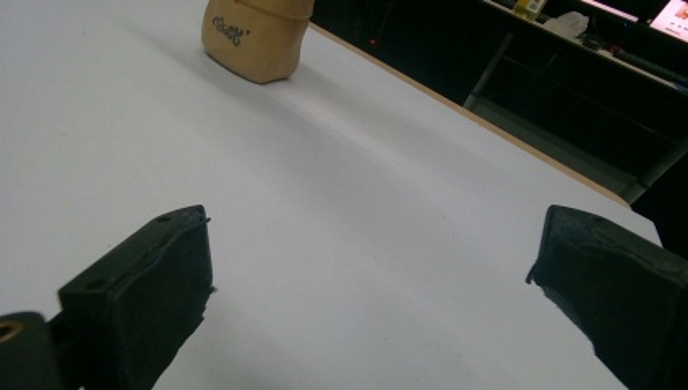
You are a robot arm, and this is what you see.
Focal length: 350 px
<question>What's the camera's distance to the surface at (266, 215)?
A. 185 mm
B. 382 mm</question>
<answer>A</answer>
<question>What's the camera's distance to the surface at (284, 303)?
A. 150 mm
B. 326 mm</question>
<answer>A</answer>
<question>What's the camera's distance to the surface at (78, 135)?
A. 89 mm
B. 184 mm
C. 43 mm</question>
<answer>B</answer>
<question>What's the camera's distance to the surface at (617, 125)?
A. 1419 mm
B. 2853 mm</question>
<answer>A</answer>
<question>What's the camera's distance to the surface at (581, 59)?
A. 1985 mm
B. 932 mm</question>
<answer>B</answer>
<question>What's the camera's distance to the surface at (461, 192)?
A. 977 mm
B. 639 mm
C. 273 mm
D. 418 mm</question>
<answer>C</answer>
